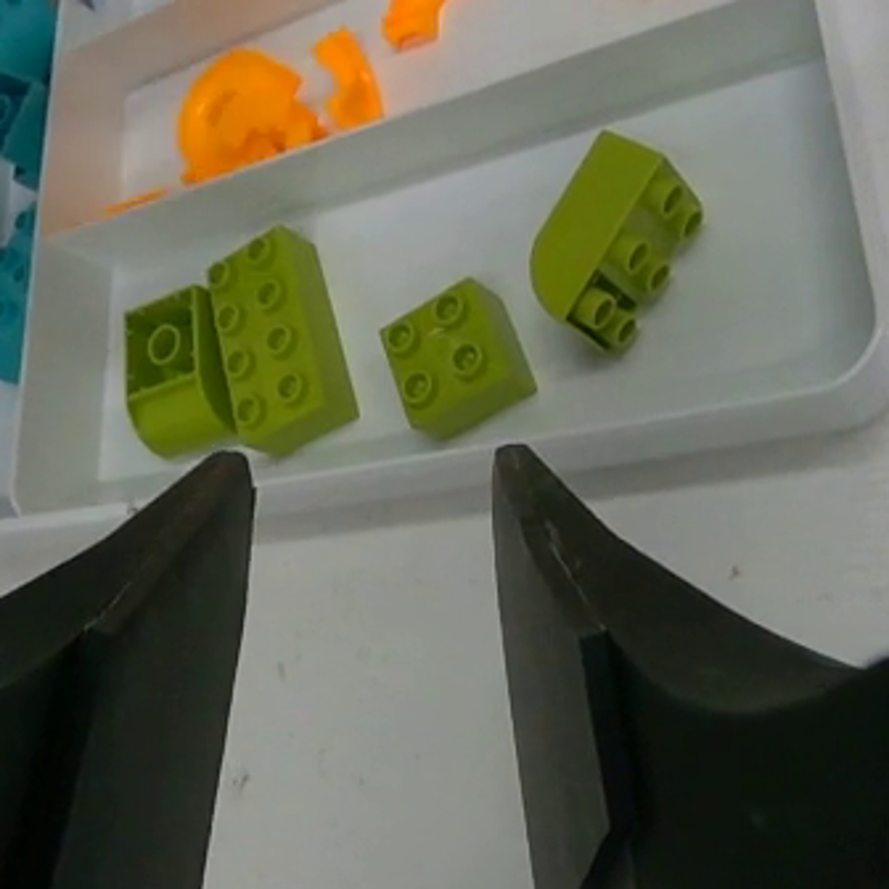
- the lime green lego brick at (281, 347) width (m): 0.034
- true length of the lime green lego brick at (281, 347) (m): 0.065
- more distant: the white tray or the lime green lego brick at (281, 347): lime green lego brick
